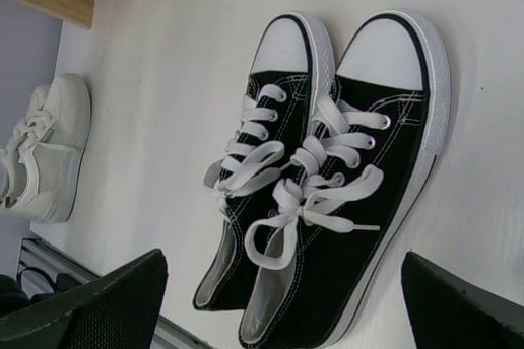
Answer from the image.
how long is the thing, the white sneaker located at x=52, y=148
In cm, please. roughly 23.9 centimetres
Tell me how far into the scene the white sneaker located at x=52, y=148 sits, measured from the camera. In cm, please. roughly 60.3 centimetres
